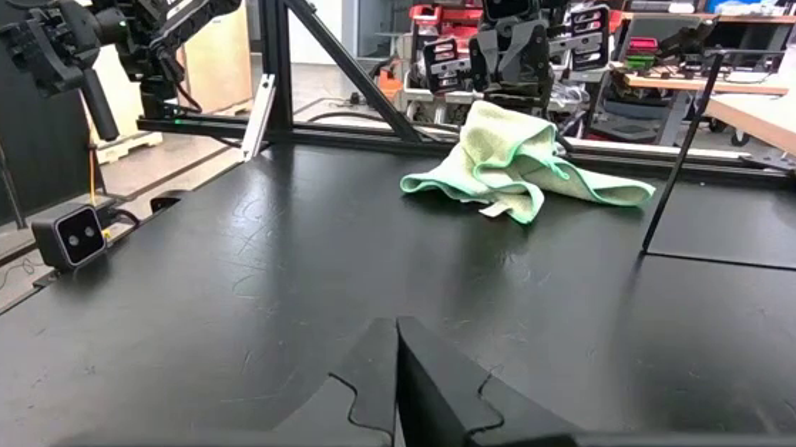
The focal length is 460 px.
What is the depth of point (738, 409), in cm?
27.0
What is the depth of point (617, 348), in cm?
31.7
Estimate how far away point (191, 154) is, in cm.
345.2
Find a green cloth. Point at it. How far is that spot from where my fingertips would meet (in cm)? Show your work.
Where the fingertips would meet: at (392, 335), depth ≈ 10.9 cm
Green cloth: at (503, 167), depth ≈ 53.7 cm
Ahead = object depth - fingertip depth = 53.7 - 10.9 = 42.8 cm
Right of the fingertips ≈ 17.2 cm
Down from the fingertips ≈ -12.3 cm
Total distance = √(ahead² + right² + down²) = √(42.8² + 17.2² + (-12.3)²) = 47.7 cm
